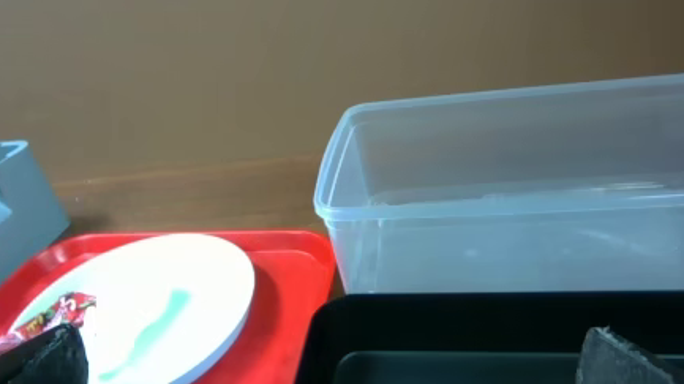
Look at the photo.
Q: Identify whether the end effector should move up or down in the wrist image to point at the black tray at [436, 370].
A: down
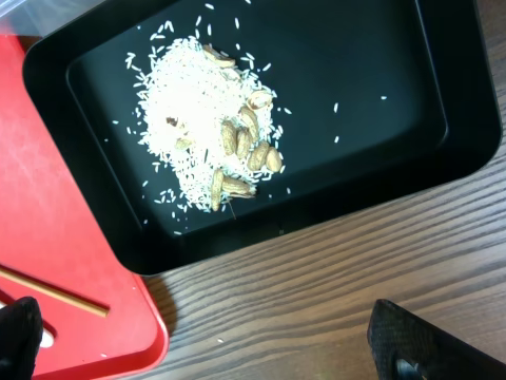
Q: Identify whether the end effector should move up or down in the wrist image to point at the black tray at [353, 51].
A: up
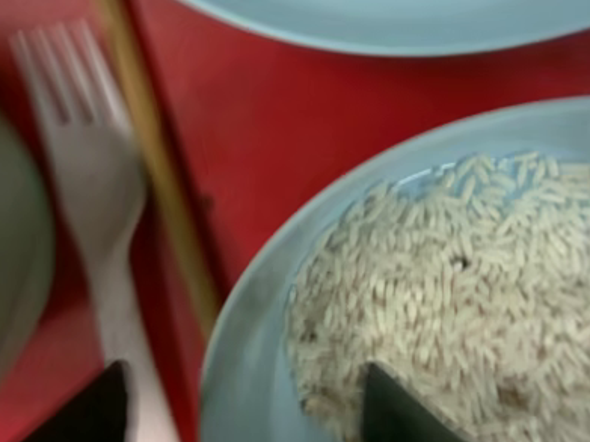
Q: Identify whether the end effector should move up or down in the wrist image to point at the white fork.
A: up
